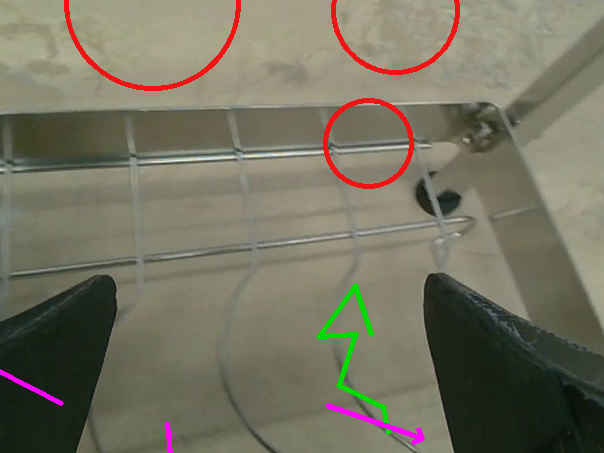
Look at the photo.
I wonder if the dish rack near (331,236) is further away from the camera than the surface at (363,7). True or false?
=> False.
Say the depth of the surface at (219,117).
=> 176 mm.
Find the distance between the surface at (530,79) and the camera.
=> 333 mm.
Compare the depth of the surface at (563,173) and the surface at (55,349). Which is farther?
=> The surface at (563,173).
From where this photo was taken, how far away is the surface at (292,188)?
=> 248 mm.
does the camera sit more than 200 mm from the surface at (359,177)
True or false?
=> True.
